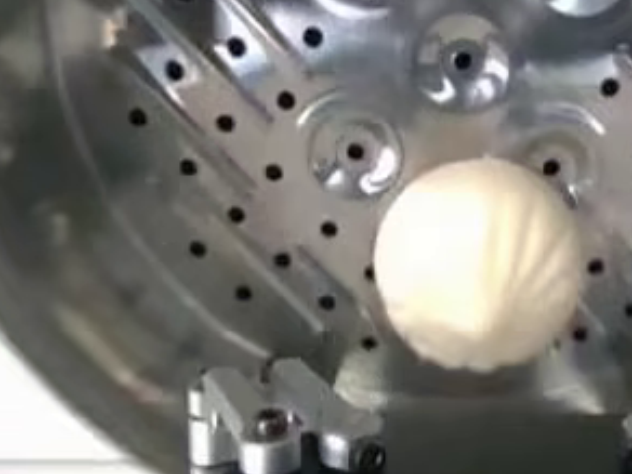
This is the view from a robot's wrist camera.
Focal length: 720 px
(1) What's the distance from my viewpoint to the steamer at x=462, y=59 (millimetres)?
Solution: Around 241 mm
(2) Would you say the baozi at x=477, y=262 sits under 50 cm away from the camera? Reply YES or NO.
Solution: YES
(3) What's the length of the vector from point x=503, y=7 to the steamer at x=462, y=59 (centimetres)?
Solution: Around 2.3 cm
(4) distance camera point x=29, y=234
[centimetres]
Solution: Around 23.9 cm
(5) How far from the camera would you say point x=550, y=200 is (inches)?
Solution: Around 9.3 in
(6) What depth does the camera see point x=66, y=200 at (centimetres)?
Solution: Around 26.2 cm
